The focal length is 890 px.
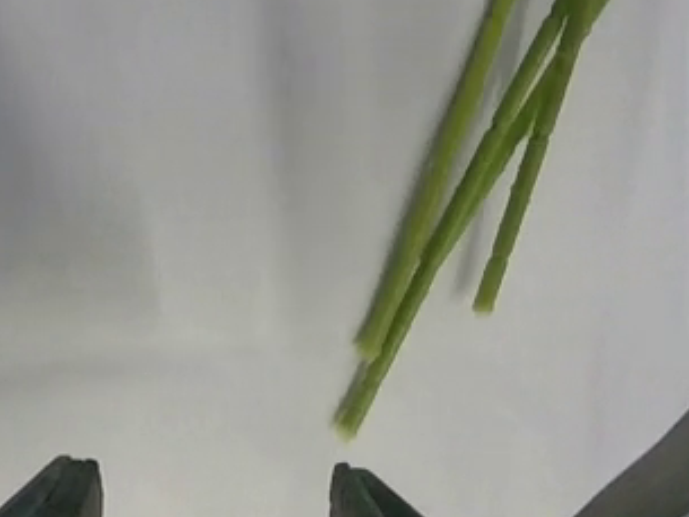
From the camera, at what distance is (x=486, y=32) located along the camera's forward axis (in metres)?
0.23

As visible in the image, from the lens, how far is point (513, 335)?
0.29 m

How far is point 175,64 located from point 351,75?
47 millimetres

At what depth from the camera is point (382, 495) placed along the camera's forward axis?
0.12 meters

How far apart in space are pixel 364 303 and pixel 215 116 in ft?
0.24

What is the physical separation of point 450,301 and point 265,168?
0.09m

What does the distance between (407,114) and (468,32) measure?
2.5 cm

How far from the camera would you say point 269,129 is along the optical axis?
198 mm

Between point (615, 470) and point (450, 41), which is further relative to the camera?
point (615, 470)

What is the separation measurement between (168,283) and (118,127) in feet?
0.12

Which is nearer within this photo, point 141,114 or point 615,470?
point 141,114

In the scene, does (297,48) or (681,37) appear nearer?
(297,48)

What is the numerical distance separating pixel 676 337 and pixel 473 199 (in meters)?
0.16

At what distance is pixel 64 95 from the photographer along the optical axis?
163mm

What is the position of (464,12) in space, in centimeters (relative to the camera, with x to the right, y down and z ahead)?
(2.8, -5.8, 22.6)

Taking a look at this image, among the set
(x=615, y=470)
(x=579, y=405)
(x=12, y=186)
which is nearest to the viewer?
(x=12, y=186)

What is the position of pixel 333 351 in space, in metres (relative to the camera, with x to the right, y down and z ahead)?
(-0.003, 0.025, 0.237)

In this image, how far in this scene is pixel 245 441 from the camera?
0.23m

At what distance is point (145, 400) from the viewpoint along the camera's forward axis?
199 mm

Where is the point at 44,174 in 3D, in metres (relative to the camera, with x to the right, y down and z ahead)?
(-0.057, -0.016, 0.165)

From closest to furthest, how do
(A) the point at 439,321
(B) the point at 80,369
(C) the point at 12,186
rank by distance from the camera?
(C) the point at 12,186 → (B) the point at 80,369 → (A) the point at 439,321

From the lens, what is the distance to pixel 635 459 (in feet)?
1.27

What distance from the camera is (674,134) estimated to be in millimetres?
310
